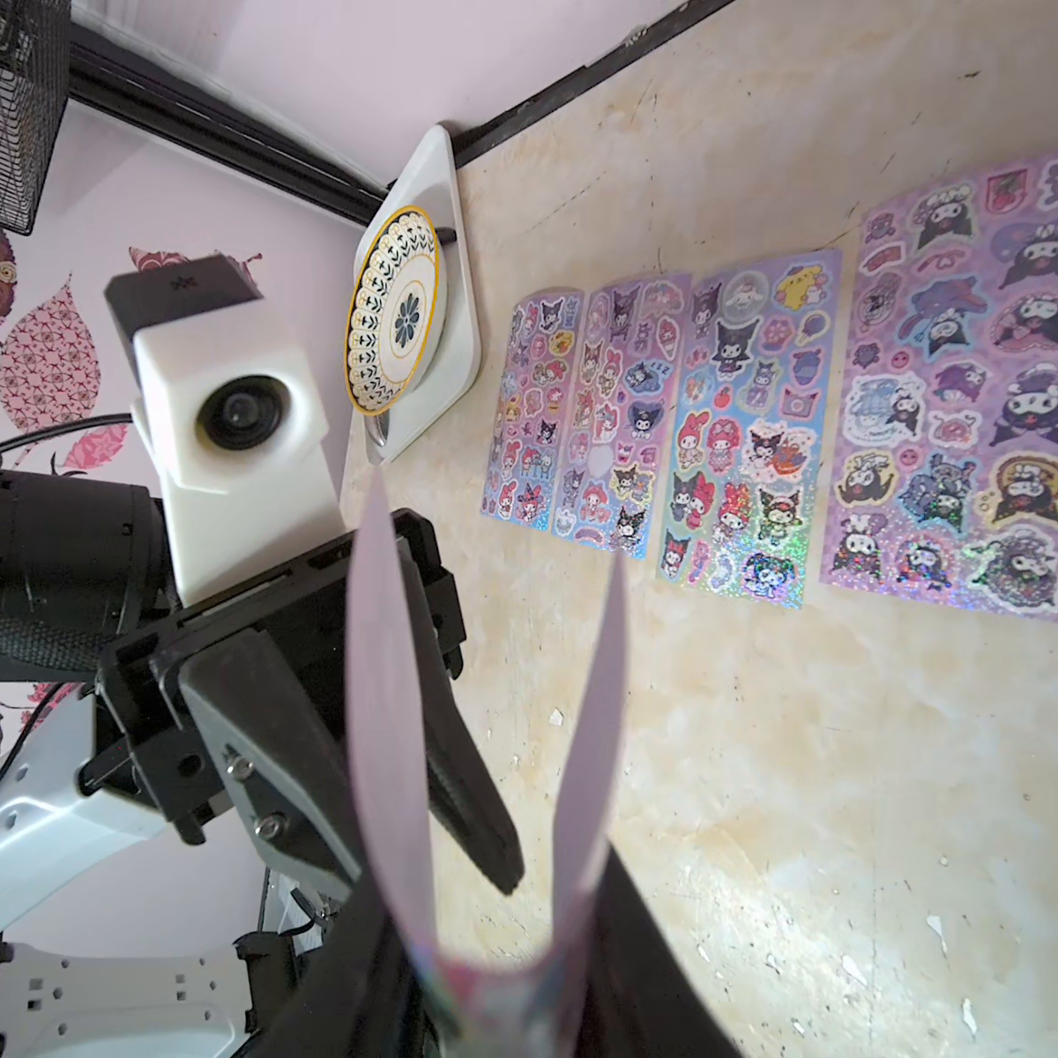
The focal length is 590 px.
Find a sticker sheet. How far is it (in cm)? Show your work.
Pixel: (982, 262)
Edge pixels: (946, 604), (987, 168)
Span in the image = sqrt((987 - 946)^2 + (604 - 168)^2) = 438 px
Actual span: about 16.9 cm
Distance from the camera = focal length * actual span / span in the image = 590 * 16.9 / 438 = 22.8 cm
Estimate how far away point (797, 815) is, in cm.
28.2
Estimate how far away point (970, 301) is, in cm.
24.5
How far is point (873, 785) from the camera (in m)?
0.259
